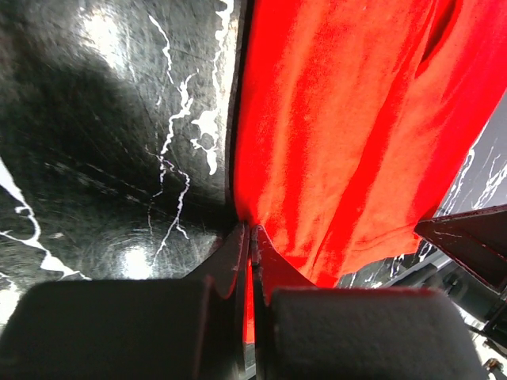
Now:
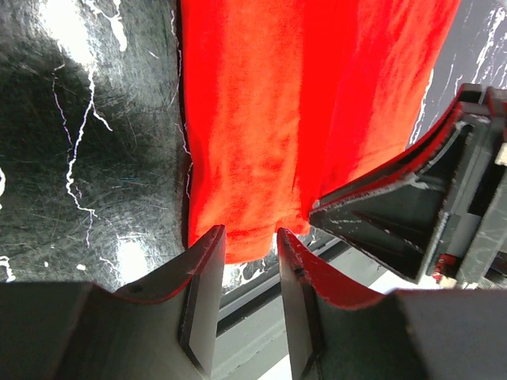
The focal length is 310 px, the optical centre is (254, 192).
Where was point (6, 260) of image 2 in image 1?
hidden
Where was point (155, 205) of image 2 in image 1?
hidden
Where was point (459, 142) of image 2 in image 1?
out of view
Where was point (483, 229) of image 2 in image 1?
out of view
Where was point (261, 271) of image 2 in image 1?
hidden
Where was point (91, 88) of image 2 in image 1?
[179, 207]
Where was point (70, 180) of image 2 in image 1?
hidden
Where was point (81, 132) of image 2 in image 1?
[163, 243]
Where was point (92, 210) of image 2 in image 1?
hidden
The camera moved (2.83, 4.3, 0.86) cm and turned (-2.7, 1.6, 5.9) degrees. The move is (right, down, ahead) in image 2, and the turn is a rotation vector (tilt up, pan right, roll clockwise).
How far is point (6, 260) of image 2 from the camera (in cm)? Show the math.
Match in image 1: hidden, so can't triangulate
Estimated depth ≈ 12.4 cm
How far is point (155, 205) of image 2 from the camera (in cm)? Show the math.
Match in image 1: hidden, so can't triangulate
Estimated depth ≈ 15.8 cm
